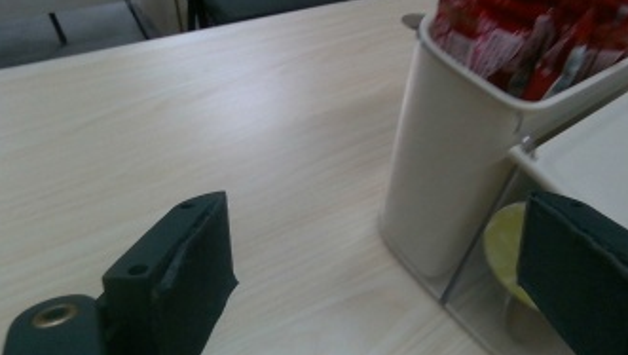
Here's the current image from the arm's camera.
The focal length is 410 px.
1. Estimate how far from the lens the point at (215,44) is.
Somewhere near 427 mm.
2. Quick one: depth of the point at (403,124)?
Looks like 206 mm.
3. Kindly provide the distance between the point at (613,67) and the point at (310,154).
About 201 mm, straight-line.
